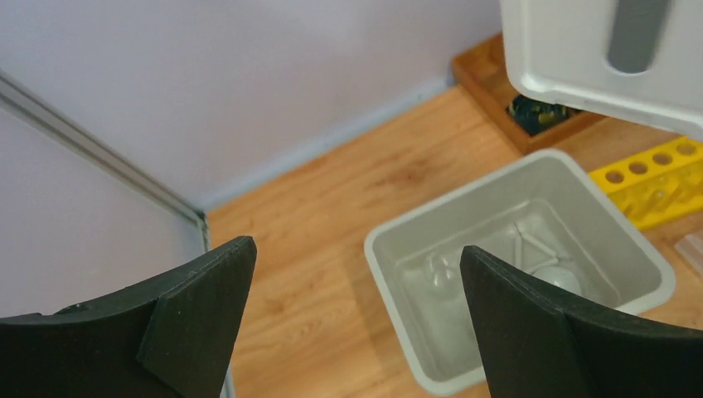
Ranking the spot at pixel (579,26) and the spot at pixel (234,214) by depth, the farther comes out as the spot at pixel (234,214).
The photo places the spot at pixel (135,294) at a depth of 8.6 centimetres.
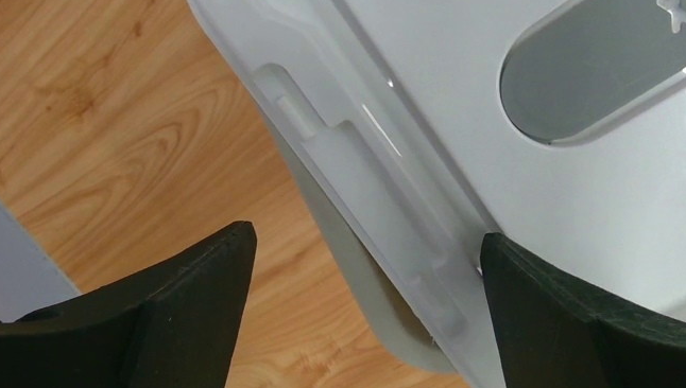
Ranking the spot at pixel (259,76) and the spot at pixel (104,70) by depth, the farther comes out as the spot at pixel (104,70).
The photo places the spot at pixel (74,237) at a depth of 36.0 centimetres.
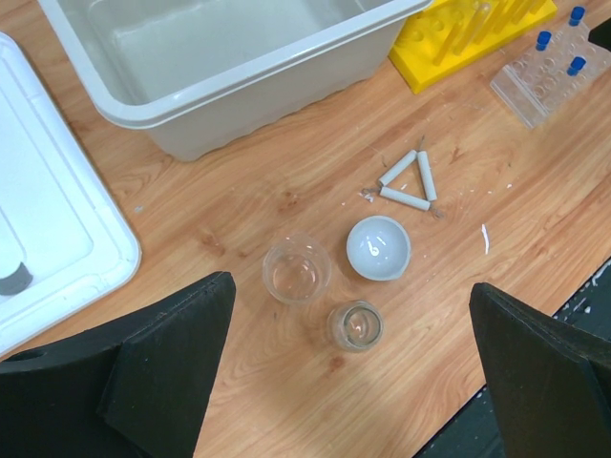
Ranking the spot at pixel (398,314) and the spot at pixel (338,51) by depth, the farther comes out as the spot at pixel (398,314).
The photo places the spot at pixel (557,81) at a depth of 44.6 centimetres.
